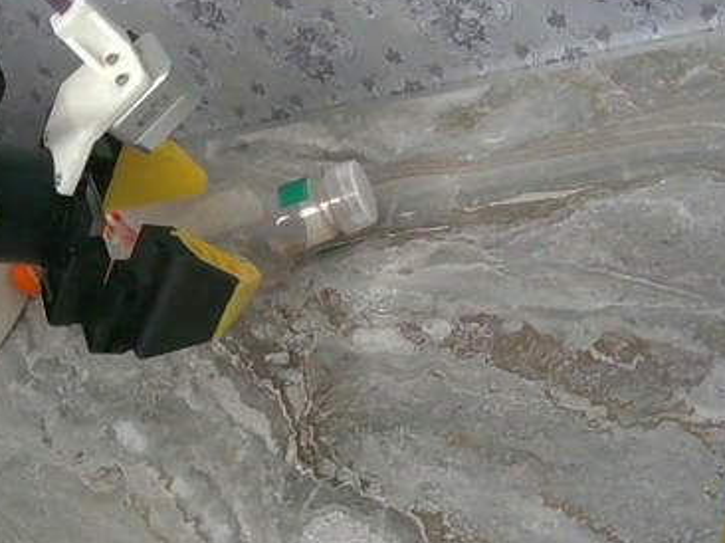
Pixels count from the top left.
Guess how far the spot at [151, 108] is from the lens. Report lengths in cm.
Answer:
33.3 centimeters
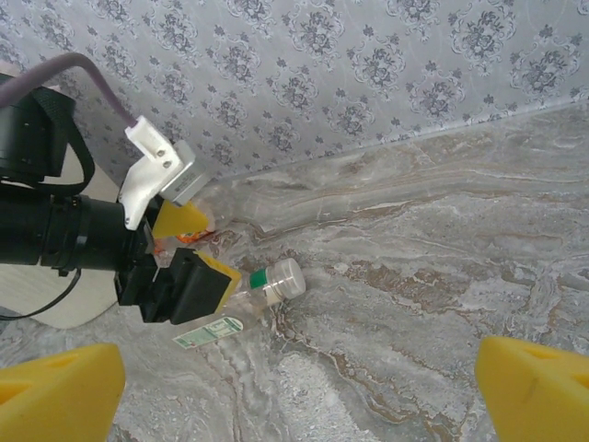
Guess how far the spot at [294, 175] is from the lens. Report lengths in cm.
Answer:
54.3 centimeters
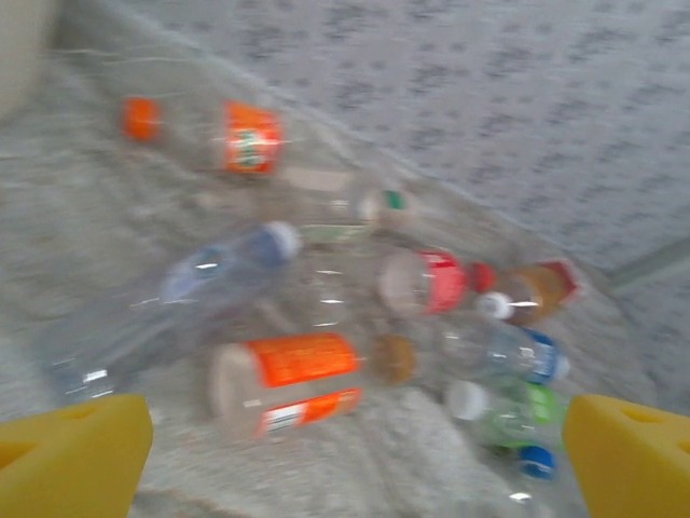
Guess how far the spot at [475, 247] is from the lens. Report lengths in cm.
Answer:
56.2 centimeters
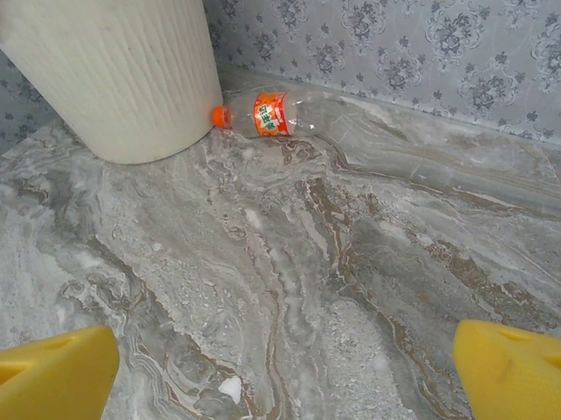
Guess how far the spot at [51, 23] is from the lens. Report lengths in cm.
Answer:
31.6 centimeters
